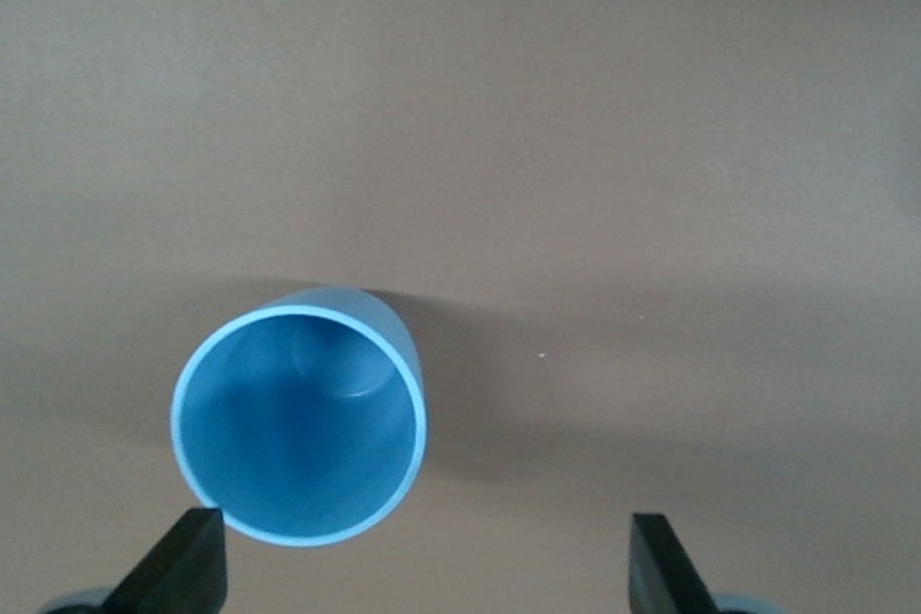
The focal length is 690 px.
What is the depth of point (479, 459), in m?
0.328
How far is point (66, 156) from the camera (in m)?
0.305
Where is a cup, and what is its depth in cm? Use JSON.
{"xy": [298, 416], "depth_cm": 29.3}
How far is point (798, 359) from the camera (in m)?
0.323
